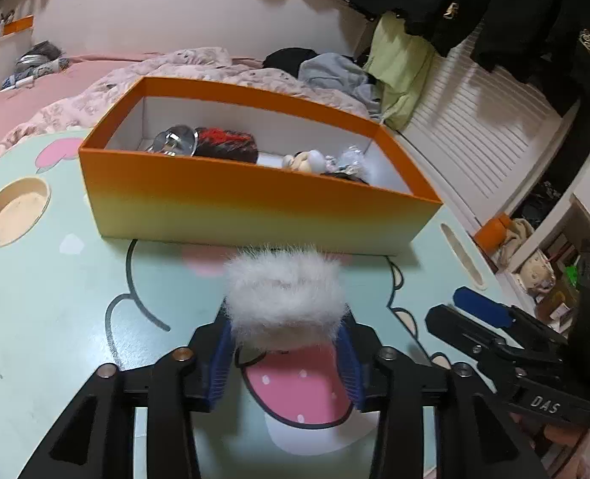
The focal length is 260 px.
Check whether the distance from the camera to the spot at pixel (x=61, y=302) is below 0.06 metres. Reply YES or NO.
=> NO
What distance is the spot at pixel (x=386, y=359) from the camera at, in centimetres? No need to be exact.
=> Around 7 centimetres
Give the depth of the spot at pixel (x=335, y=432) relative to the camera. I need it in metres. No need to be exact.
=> Around 0.11 metres
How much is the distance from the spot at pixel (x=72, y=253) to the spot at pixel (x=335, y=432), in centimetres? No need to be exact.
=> Around 19 centimetres
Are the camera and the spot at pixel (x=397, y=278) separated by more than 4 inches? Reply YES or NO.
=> YES
